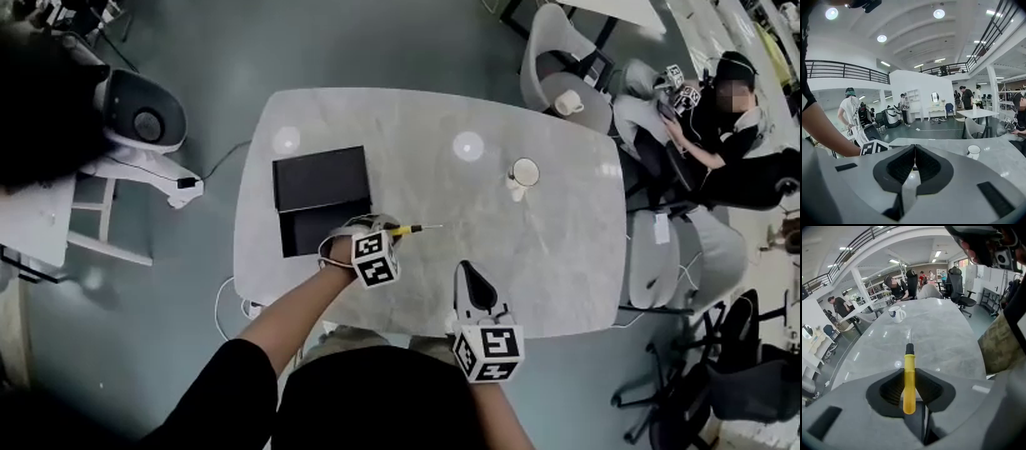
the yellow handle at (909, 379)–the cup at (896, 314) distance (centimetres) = 34.8
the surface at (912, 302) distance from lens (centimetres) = 63.9
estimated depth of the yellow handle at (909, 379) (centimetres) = 9.6
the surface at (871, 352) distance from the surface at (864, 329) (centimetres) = 228.7
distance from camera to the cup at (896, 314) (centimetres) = 36.0
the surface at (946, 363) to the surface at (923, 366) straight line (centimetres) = 8.6
